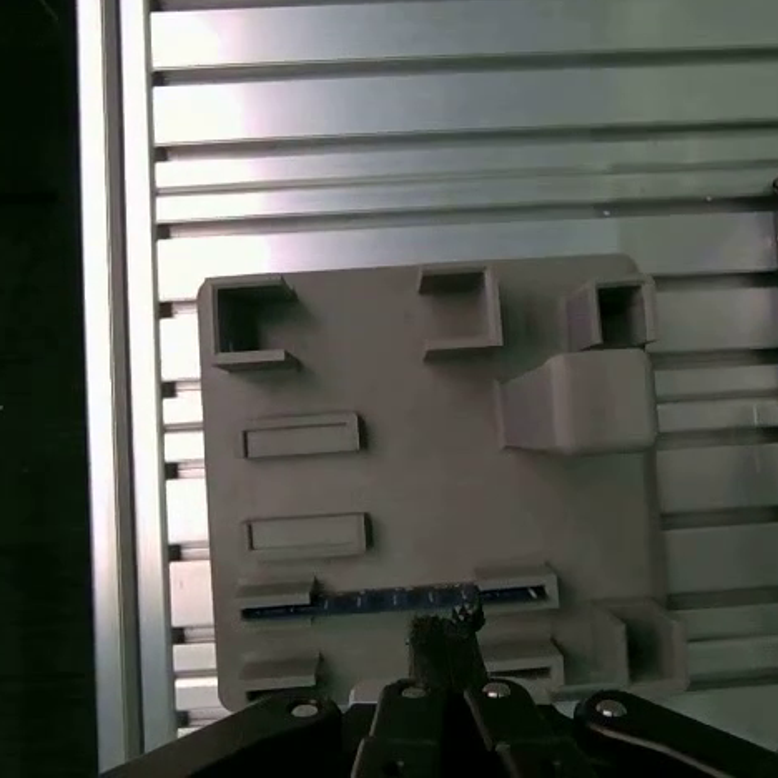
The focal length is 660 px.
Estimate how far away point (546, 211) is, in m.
0.33
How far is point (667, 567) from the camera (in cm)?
32.4
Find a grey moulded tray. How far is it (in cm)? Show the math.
Pixel: (443, 454)
Endpoints: (209, 498), (652, 473)
Size in pixels = sqrt((652 - 209)^2 + (498 - 473)^2) = 444 px
Real size ≈ 21.4 cm
Distance = focal length * real size / size in pixels = 660 * 21.4 / 444 = 31.8 cm
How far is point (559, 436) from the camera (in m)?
0.18
